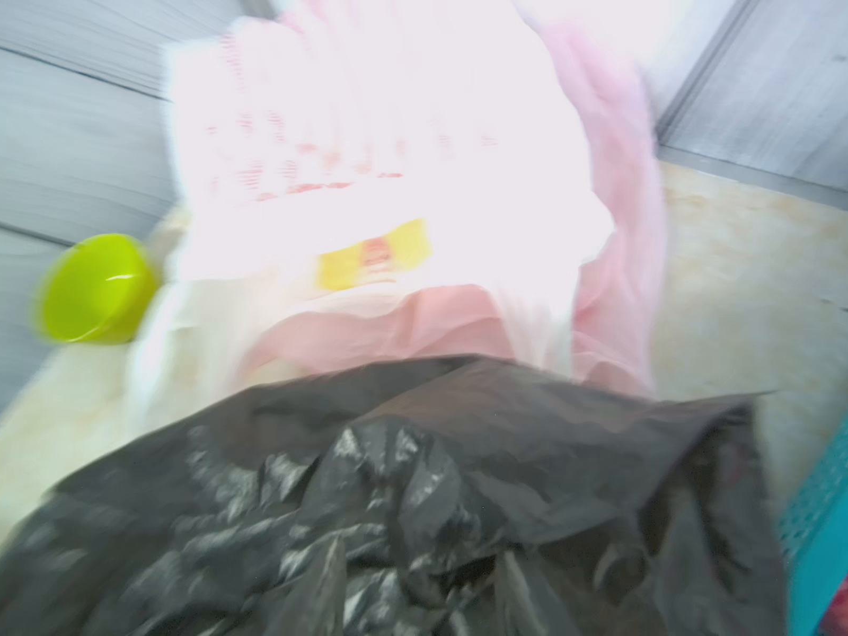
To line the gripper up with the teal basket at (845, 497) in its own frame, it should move 23.0 cm to the right and 7.2 cm down.
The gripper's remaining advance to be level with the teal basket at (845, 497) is 7.7 cm.
